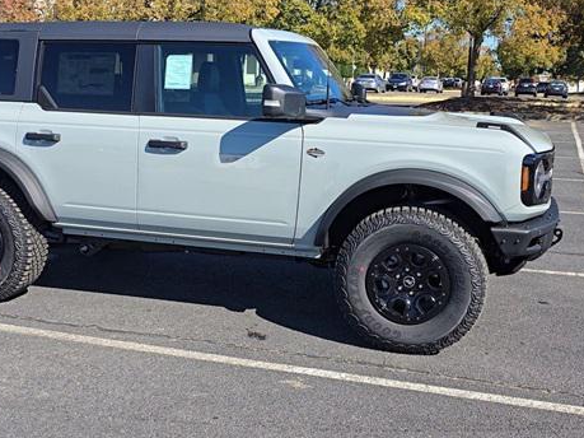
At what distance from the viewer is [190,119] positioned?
478cm

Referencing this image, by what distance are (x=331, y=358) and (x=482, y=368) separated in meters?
0.92

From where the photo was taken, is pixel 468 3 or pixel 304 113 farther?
pixel 468 3

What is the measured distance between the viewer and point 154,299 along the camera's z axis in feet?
18.2

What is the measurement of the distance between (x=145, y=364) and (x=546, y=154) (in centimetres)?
281

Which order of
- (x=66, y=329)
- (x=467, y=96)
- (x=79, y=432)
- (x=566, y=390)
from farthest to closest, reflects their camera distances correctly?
(x=467, y=96)
(x=66, y=329)
(x=566, y=390)
(x=79, y=432)

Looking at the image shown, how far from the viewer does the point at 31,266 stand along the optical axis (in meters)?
5.21

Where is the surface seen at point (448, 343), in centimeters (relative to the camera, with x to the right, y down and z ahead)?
(98, 78, 453)

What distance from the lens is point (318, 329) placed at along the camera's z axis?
5002 millimetres

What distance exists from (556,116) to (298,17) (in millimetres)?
11107

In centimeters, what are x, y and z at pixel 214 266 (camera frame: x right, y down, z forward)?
(-71, 44, 648)

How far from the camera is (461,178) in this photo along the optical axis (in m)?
4.34

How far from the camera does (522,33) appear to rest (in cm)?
2821

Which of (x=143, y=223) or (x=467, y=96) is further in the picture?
(x=467, y=96)

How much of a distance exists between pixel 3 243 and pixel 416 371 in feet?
10.2

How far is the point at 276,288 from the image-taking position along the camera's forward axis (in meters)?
5.94

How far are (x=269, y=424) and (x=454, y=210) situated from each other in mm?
1903

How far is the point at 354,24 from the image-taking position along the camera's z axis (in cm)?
2853

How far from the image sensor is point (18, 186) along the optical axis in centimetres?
514

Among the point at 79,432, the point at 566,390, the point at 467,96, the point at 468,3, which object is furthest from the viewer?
the point at 467,96

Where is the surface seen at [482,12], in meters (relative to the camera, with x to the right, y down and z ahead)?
(7.28, -7.89, 27.50)

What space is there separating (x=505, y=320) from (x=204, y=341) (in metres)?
2.21

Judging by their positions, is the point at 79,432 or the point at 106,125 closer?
the point at 79,432
